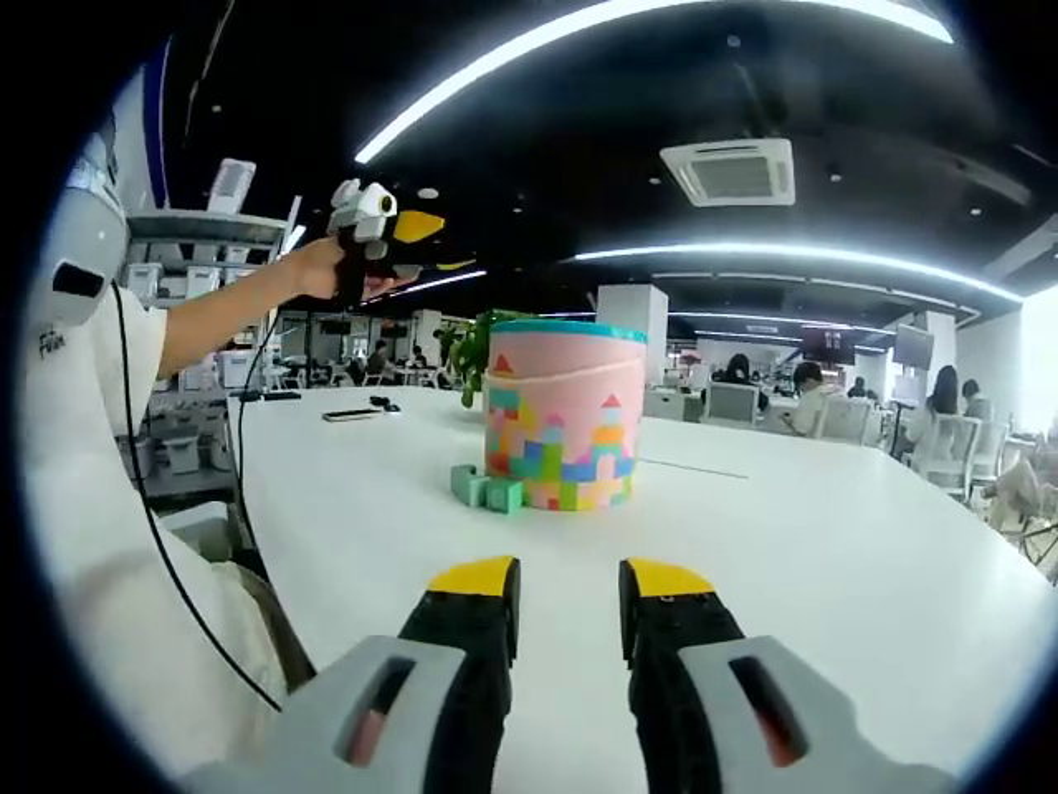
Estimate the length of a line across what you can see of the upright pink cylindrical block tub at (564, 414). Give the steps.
Real size ≈ 18.4 cm
Opposite edges: (484, 410), (641, 421)
Size in the image = √((641 − 484)² + (421 − 410)²) = 157 px
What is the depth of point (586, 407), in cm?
35.8
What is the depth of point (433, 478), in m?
0.44
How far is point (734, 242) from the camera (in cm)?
331.9
